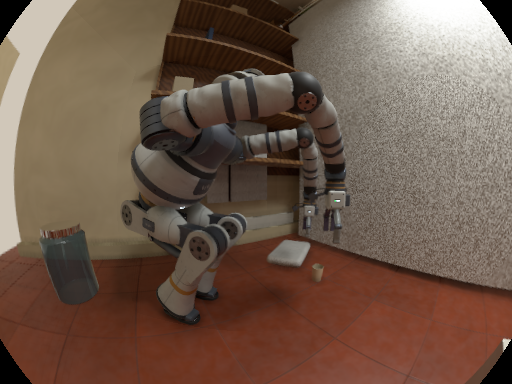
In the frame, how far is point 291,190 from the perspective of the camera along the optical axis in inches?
67.16

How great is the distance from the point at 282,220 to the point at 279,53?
173.9 cm

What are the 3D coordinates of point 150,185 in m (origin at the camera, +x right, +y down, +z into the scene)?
(-0.287, -0.018, 0.424)

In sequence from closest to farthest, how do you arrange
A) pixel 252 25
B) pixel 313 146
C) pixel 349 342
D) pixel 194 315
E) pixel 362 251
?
pixel 349 342 → pixel 194 315 → pixel 313 146 → pixel 362 251 → pixel 252 25

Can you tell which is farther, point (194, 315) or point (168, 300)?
point (194, 315)

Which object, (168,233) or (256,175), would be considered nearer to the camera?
(168,233)

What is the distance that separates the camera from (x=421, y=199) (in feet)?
2.039

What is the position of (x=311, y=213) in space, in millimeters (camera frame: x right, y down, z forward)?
(265, 102, 815)

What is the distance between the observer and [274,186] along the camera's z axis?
1.597 meters

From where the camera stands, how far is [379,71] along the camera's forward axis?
714mm

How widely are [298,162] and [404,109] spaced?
0.812 metres

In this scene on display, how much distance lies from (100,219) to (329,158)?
1362 mm

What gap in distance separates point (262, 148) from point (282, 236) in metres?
1.074

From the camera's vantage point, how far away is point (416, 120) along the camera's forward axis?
599 millimetres

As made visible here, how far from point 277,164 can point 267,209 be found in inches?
17.95

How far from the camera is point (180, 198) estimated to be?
489 millimetres

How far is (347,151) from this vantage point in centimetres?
101.8

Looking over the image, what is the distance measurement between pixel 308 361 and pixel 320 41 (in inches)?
75.39

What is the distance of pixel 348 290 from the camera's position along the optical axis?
67.3 cm

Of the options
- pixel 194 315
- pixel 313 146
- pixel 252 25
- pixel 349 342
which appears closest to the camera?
pixel 349 342

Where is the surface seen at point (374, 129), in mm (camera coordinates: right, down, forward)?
(692, -365, 834)

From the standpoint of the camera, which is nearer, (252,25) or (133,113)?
(133,113)

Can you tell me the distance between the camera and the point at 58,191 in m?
0.679
